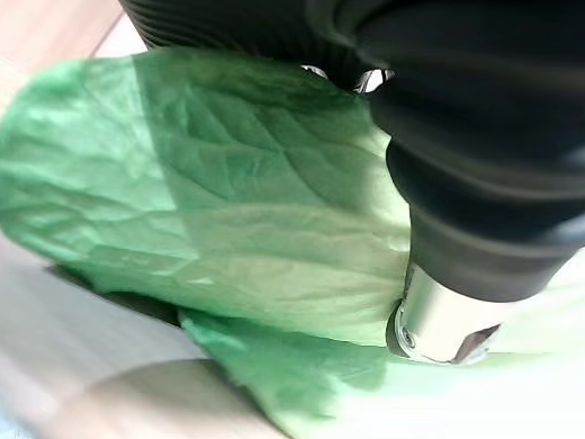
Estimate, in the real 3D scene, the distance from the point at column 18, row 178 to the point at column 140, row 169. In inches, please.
1.4
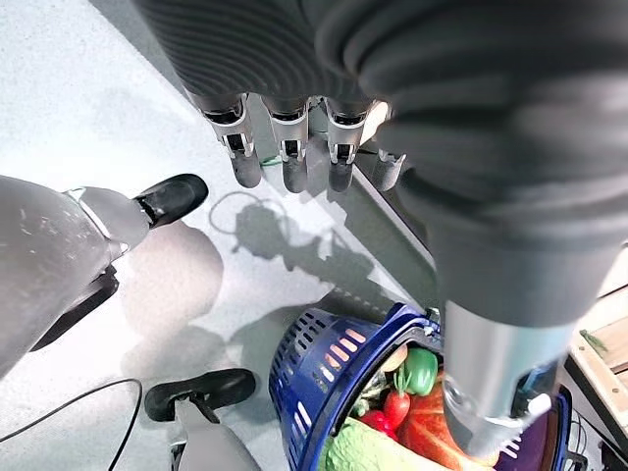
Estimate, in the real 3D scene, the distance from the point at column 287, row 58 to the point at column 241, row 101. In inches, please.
2.3
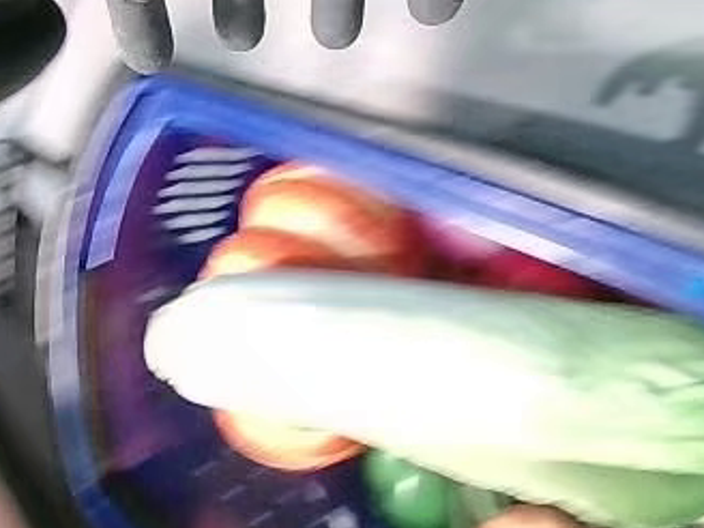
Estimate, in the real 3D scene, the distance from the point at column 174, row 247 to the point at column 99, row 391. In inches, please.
4.6
